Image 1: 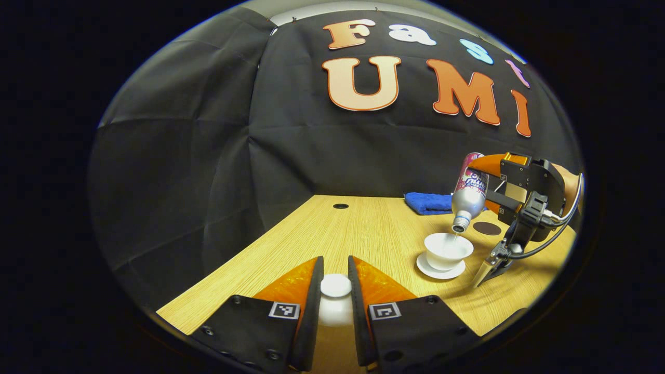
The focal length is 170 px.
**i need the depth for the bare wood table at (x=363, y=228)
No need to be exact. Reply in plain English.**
Close to 16 in.

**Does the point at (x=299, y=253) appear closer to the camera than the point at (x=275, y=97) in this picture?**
Yep

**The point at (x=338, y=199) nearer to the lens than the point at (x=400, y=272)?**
Nope

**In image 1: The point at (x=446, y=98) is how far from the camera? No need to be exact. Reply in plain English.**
About 17 in from the camera.

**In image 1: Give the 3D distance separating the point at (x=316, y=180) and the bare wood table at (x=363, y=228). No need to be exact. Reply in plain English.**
~14 in

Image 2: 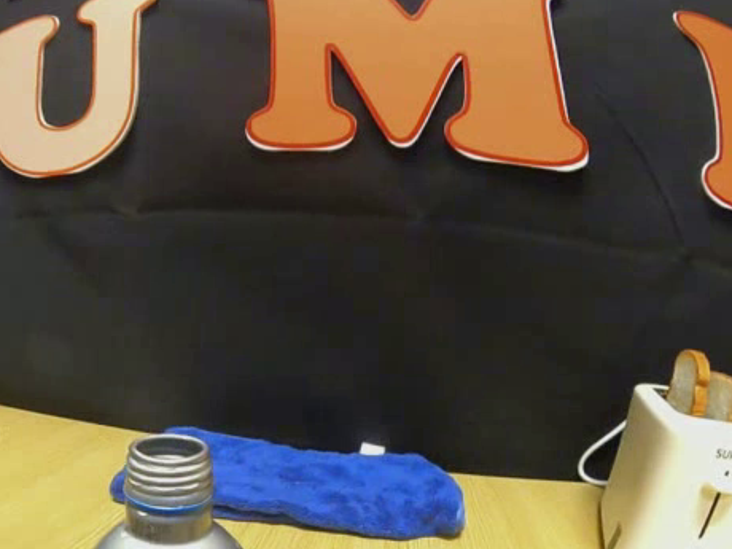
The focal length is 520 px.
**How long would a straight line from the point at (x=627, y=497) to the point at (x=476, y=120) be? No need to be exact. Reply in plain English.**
I'd say 16 in.

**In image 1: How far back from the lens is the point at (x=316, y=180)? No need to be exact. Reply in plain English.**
Looks like 27 in.

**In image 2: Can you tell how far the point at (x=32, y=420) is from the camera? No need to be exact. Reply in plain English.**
I'd estimate 22 in.

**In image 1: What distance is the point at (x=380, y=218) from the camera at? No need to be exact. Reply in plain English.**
The depth is 19 in.

